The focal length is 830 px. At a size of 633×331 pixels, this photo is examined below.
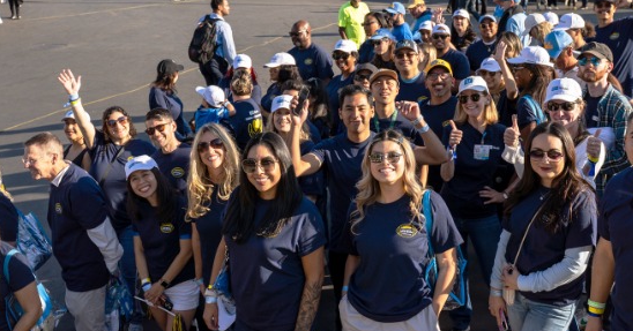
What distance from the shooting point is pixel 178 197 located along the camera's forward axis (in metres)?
5.69

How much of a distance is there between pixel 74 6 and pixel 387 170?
96.7 ft

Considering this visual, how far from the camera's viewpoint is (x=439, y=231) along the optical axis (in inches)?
177

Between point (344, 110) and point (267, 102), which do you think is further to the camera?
point (267, 102)

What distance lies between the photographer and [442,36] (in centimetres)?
908

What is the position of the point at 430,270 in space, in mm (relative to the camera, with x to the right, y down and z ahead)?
(629, 581, 4563)

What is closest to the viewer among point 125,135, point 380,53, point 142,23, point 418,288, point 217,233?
point 418,288

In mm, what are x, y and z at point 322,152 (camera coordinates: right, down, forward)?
(45, -88, 5722)

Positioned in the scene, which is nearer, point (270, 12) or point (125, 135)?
point (125, 135)

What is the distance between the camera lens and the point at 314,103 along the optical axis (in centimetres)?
764

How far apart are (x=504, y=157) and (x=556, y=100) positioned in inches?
20.5

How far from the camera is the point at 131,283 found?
21.3ft

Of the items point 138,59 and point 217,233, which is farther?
point 138,59

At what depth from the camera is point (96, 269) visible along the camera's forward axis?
5.75m

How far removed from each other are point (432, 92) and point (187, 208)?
2316 millimetres

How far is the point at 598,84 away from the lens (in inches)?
240

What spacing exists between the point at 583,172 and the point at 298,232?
1950 mm

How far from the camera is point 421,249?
447cm

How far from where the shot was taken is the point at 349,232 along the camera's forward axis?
475 cm

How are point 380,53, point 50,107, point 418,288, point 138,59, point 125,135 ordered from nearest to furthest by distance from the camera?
point 418,288, point 125,135, point 380,53, point 50,107, point 138,59

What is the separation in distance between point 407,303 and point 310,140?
7.34 ft

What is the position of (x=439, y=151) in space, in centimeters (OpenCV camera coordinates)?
(85, -10, 567)

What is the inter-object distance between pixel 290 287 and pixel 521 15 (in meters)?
6.91
